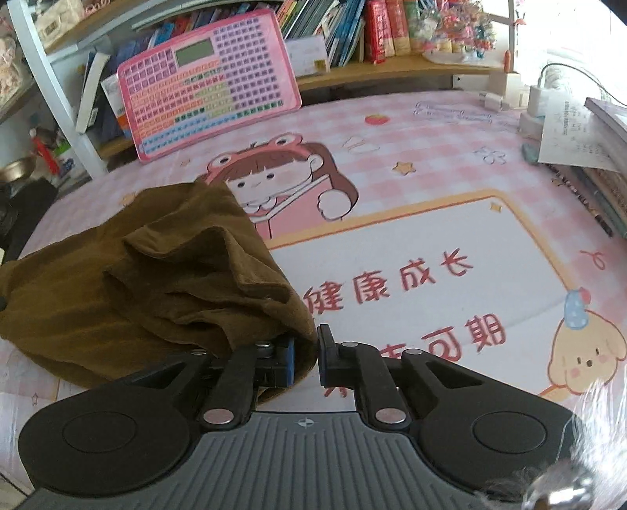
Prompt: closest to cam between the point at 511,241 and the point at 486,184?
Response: The point at 511,241.

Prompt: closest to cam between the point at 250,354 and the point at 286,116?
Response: The point at 250,354.

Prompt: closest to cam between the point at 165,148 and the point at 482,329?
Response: The point at 482,329.

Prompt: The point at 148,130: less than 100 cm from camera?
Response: Yes.

